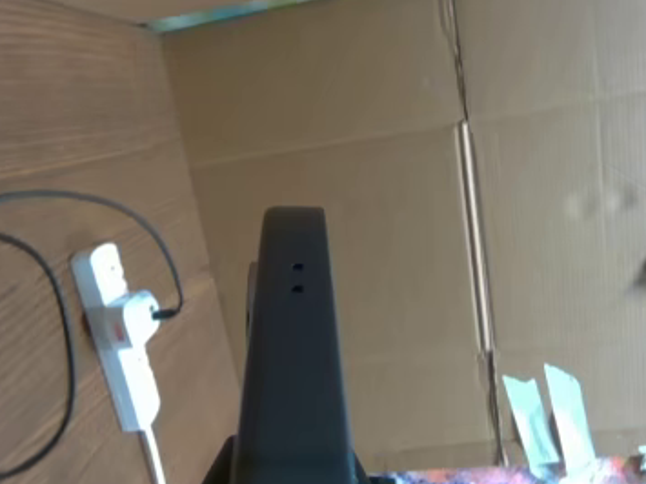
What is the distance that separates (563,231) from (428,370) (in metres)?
0.312

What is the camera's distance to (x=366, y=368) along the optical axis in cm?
101.8

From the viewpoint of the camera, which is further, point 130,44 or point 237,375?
point 237,375

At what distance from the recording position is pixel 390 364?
101.1 centimetres

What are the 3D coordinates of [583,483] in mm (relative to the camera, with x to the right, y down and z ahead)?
(451, 419, 1029)

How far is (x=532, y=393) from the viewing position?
3.264 ft

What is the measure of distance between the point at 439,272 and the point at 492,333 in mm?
137

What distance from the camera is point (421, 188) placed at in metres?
0.931

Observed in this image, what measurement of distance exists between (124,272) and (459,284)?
1.737 ft

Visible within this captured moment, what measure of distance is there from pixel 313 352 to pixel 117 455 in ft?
1.987

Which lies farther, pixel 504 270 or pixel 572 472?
pixel 572 472

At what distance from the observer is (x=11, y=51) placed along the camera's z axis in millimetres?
542

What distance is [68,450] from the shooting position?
1.752 feet

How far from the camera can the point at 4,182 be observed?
1.656ft

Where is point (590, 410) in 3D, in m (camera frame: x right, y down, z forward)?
(0.444, 0.280, 0.991)

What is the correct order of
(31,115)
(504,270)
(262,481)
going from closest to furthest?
(262,481)
(31,115)
(504,270)

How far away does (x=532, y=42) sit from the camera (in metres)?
0.863

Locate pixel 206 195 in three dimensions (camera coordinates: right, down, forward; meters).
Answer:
(-0.192, -0.076, 0.969)

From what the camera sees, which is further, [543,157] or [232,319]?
[232,319]

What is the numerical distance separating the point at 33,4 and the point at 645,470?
113.0 cm

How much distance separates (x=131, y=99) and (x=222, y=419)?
512mm

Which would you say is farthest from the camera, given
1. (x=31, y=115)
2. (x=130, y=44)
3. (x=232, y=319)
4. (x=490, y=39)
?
(x=232, y=319)

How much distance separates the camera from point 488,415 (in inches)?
39.95
